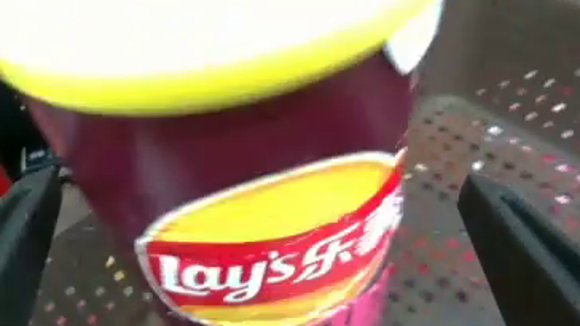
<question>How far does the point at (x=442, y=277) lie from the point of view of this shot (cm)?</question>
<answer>28.6 cm</answer>
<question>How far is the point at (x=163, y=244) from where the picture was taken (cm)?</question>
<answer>8.4 cm</answer>
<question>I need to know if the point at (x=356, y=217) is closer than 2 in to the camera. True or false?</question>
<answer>false</answer>
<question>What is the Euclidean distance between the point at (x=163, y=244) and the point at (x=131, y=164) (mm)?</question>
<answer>20 mm</answer>
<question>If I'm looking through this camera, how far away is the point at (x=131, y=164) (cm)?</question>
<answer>6.9 cm</answer>
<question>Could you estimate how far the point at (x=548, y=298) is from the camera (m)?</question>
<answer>0.094 m</answer>
